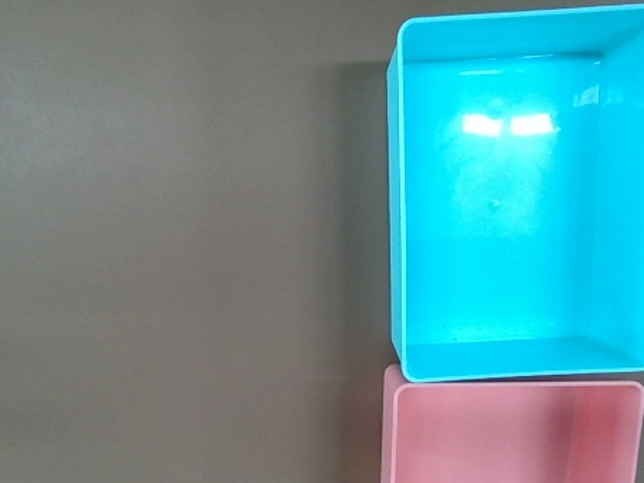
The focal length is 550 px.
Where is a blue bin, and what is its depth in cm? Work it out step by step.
Pixel: (532, 19)
Endpoints: (535, 11), (542, 374)
Apparent span = sqrt((542 - 535)^2 + (374 - 11)^2) = 363 px
True span ≈ 32.0 cm
Depth = focal length * true span / apparent span = 550 * 32.0 / 363 = 48.5 cm
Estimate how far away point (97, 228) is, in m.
0.594
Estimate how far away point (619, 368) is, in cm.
51.0
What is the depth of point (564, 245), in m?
0.590
